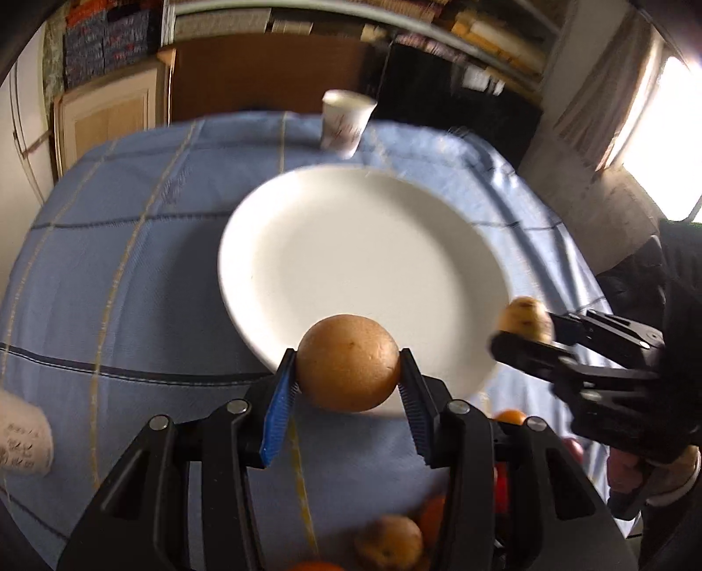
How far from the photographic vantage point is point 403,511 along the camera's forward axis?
13.4 cm

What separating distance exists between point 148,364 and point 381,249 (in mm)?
226

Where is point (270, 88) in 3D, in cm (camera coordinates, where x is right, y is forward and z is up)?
(-30.7, 83.2, 80.5)

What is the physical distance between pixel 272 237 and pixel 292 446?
16.7 cm

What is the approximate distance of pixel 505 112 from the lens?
981 millimetres

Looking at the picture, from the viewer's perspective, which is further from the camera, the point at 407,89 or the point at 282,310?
the point at 407,89

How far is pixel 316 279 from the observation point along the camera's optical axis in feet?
0.724

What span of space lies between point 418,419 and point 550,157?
5.606 feet

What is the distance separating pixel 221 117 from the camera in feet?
1.191

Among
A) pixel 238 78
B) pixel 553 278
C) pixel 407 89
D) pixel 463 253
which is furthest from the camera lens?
pixel 407 89

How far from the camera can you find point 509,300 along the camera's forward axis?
21.5cm

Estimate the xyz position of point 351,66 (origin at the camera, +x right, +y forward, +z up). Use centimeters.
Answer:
(1.8, 82.3, 90.6)

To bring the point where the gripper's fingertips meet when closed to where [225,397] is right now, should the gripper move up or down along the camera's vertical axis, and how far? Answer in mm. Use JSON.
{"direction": "down", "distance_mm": 37}

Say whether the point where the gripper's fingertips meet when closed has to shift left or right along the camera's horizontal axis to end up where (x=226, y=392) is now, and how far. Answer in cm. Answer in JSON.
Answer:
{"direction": "left", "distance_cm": 8.1}

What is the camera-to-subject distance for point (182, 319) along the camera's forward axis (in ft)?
0.584

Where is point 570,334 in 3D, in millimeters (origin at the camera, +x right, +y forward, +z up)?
(151, 134, -30)

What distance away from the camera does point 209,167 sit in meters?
0.288

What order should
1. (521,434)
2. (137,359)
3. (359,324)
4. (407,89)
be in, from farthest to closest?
(407,89) → (137,359) → (359,324) → (521,434)

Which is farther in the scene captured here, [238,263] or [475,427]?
[238,263]

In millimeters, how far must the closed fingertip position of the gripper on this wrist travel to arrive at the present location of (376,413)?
40

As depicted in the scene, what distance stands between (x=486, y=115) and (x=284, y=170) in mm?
1248

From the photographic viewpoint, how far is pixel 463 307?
0.778ft

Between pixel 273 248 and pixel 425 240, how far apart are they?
6.18 inches

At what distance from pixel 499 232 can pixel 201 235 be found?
0.380 metres

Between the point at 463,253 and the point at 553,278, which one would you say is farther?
the point at 553,278

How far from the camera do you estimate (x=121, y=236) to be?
0.662ft

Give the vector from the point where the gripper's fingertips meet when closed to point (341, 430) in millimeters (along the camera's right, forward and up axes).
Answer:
(-4, 31, -59)
